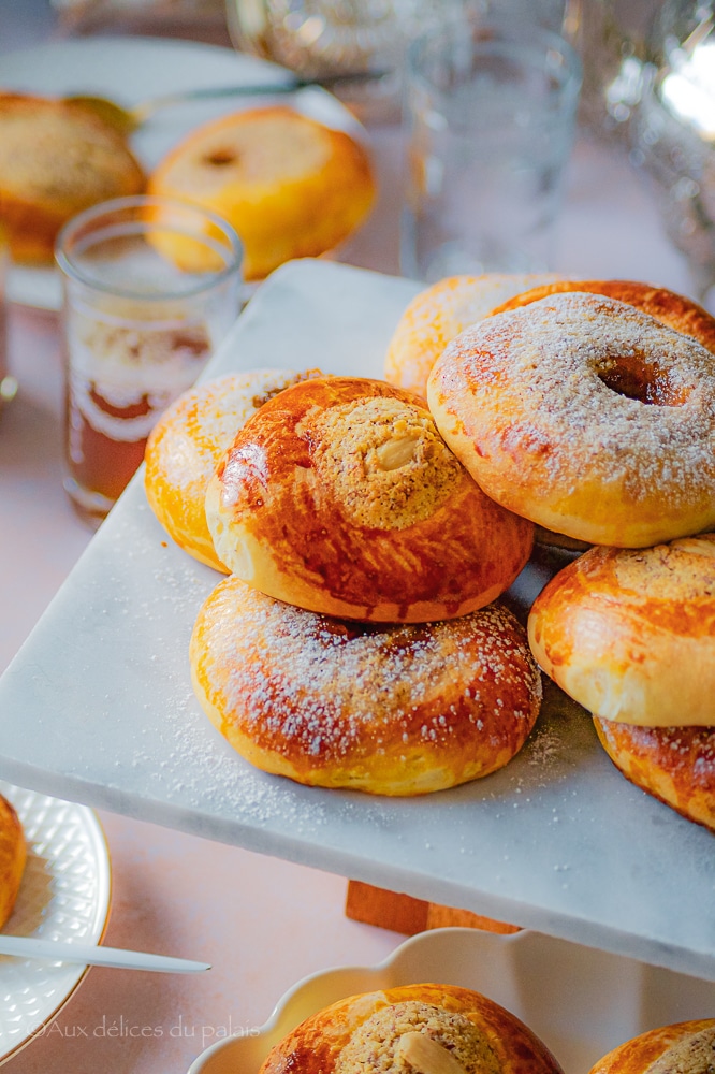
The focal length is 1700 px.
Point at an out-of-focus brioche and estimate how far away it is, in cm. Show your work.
Location: (272, 183)
Opposite edges: (158, 165), (373, 200)
Size in the image = √((373 − 158)² + (200 − 165)²) = 218 px
Physical size ≈ 8.8 cm
Distance = focal length × physical size ÷ size in the image = 1700 × 8.8 ÷ 218 = 68.6 cm
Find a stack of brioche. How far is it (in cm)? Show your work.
Location: (345, 583)
Opposite edges: (225, 377), (457, 783)
Size in the image = √((457 − 225)² + (783 − 377)²) = 468 px
Physical size ≈ 11.7 cm
Distance = focal length × physical size ÷ size in the image = 1700 × 11.7 ÷ 468 = 42.5 cm
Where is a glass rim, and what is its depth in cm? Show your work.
Location: (139, 203)
Opposite edges: (55, 244), (242, 248)
Size in the image = √((242 − 55)² + (248 − 244)²) = 187 px
Physical size ≈ 6.7 cm
Distance = focal length × physical size ÷ size in the image = 1700 × 6.7 ÷ 187 = 60.9 cm
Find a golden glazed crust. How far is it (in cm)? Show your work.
Location: (364, 694)
Opposite edges: (193, 671), (535, 716)
Size in the image = √((535 − 193)² + (716 − 671)²) = 345 px
Physical size ≈ 8.6 cm
Distance = focal length × physical size ÷ size in the image = 1700 × 8.6 ÷ 345 = 42.4 cm
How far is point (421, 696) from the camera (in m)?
0.42
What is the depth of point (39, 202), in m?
0.67
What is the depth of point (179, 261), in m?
0.64
